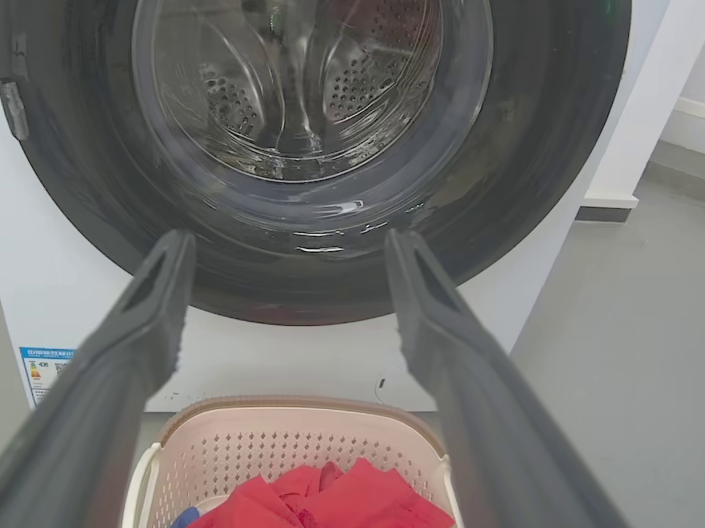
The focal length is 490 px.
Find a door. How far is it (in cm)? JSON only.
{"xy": [81, 119], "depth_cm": 40.2}
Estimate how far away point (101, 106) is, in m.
0.410
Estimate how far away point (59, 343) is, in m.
0.553
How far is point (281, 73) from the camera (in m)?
0.468
